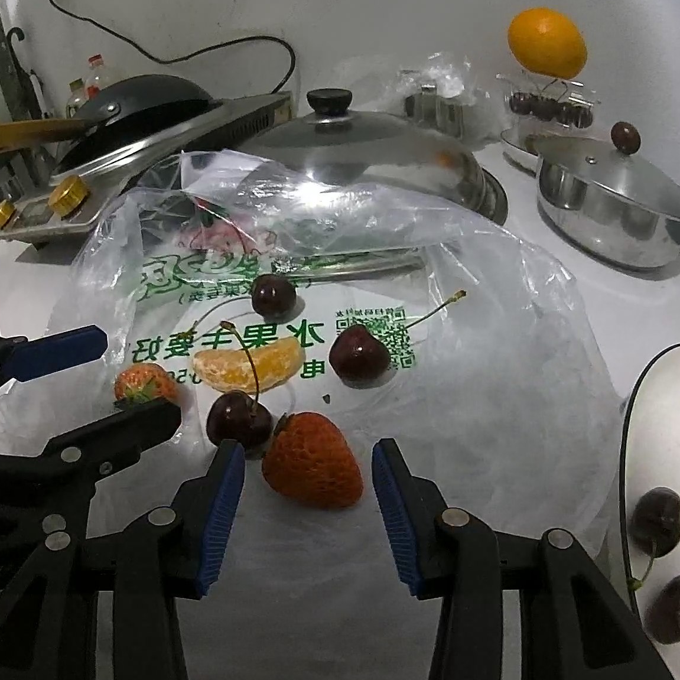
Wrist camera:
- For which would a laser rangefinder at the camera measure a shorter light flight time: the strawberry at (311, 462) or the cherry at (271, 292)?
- the strawberry
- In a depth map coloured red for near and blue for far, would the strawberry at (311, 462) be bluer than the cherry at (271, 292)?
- no
